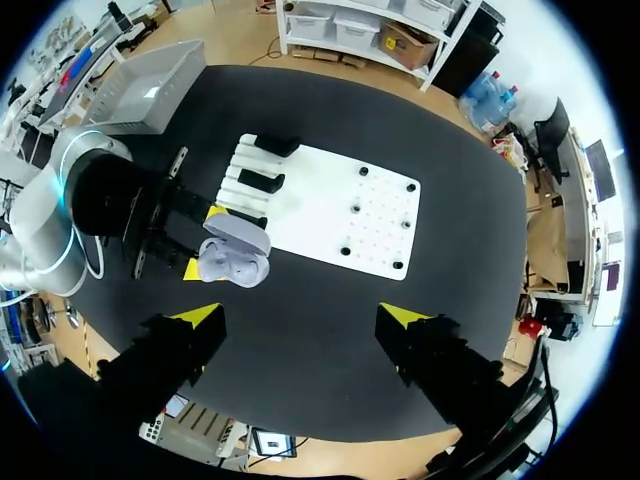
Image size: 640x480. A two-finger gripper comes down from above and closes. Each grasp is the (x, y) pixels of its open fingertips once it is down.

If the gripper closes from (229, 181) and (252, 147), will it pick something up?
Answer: No

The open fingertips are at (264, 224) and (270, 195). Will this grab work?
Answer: No

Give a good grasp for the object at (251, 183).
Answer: [[258, 198], [267, 171]]

